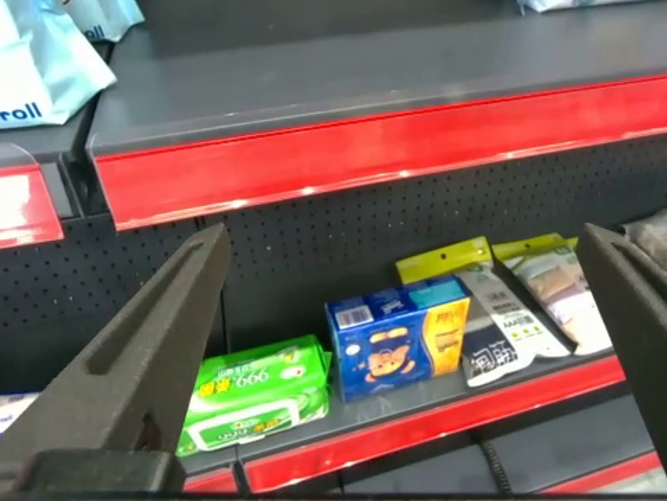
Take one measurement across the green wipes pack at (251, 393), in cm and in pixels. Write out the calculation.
Actual size ≈ 10.3 cm
Opposite edges: (242, 352), (261, 437)
Apparent size = √((261 − 242)² + (437 − 352)²) = 87 px
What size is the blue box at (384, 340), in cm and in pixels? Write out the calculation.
Actual size ≈ 15.5 cm
Opposite edges: (335, 352), (464, 322)
Apparent size = √((464 − 335)² + (352 − 322)²) = 132 px
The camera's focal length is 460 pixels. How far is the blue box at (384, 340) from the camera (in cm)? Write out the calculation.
Depth = focal length × actual size / apparent size = 460 × 15.5 / 132 = 54.0 cm
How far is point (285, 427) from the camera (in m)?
0.541
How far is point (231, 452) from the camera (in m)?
0.536
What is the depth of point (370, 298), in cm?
52.4
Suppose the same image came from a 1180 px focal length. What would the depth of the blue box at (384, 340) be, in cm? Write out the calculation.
Depth = focal length × actual size / apparent size = 1180 × 15.5 / 132 = 138.6 cm
